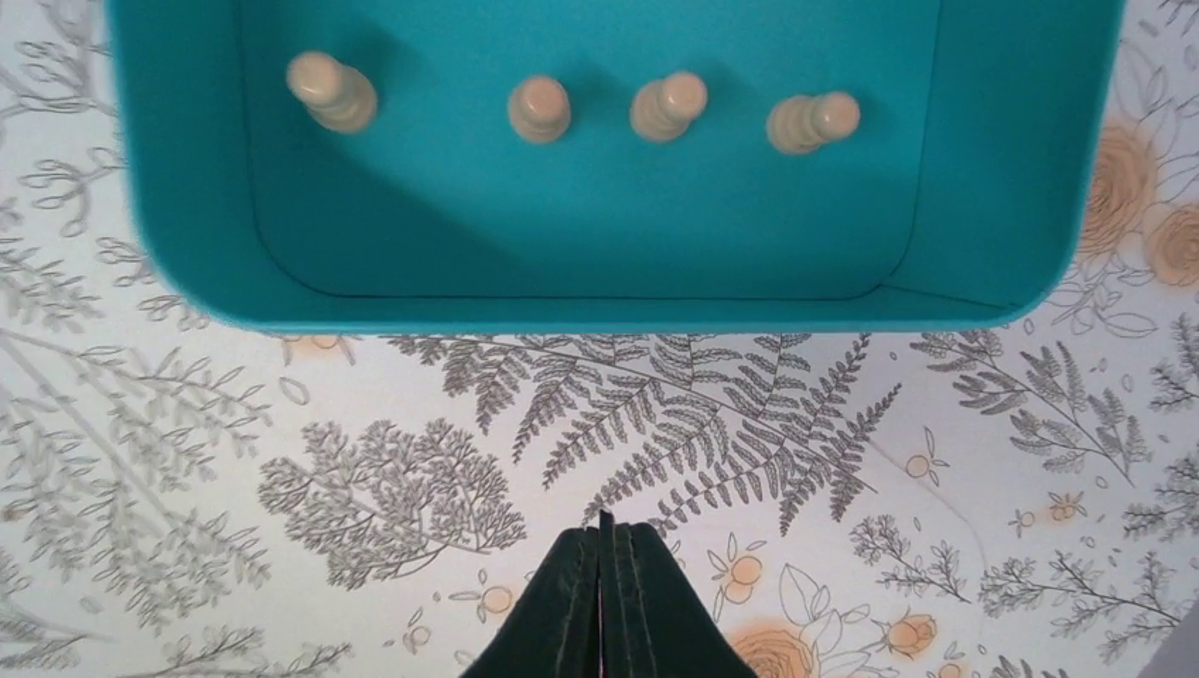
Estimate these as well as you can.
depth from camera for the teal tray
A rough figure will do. Roughly 159 mm
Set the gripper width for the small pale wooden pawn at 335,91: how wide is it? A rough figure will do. Roughly 14 mm
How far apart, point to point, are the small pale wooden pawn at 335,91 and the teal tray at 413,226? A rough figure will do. Roughly 38 mm
